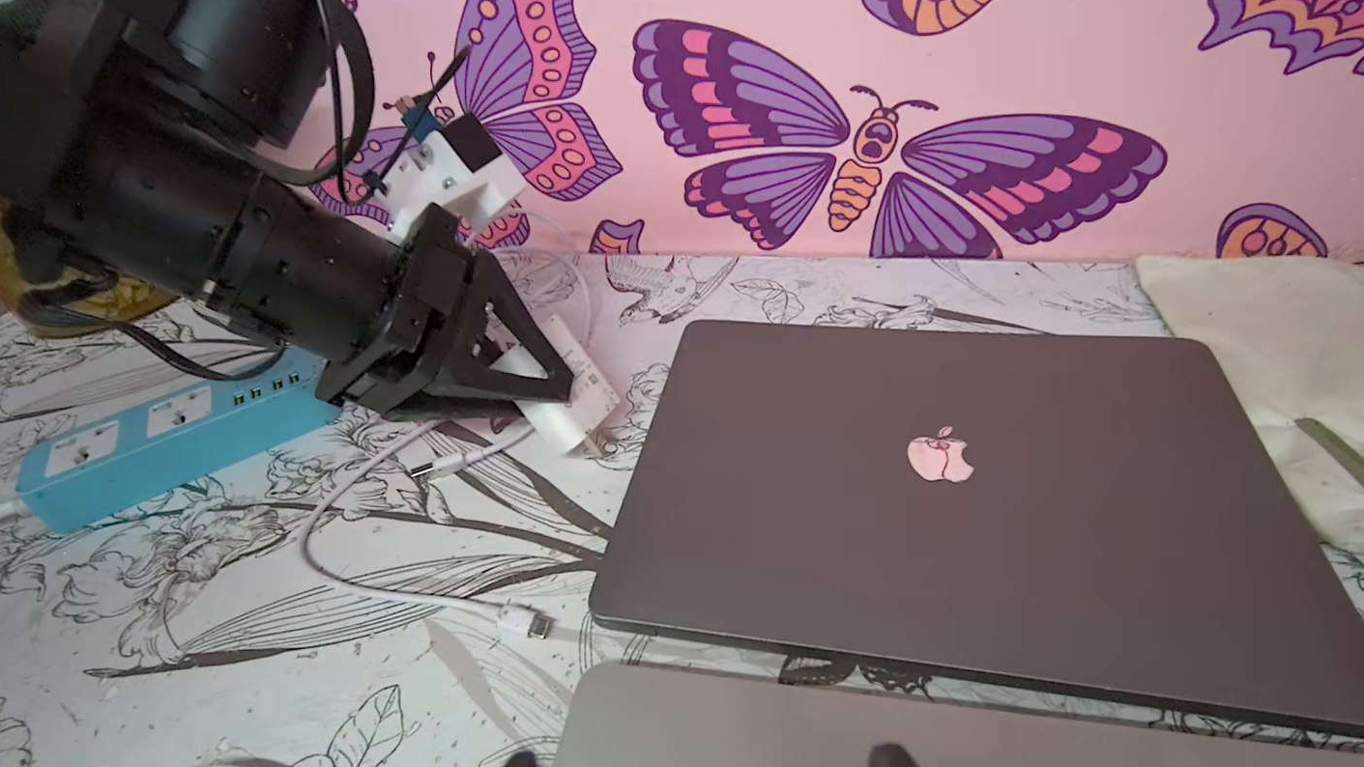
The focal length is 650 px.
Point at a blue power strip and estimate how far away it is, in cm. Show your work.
Pixel: (130, 457)
Edge pixels: (158, 400), (192, 479)
Size in the image = sqrt((192 - 158)^2 + (479 - 400)^2) = 86 px
Real size: about 5.1 cm
Distance from the camera = focal length * real size / size in the image = 650 * 5.1 / 86 = 38.5 cm
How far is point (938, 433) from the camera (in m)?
0.341
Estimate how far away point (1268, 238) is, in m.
0.465
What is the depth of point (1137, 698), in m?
0.238
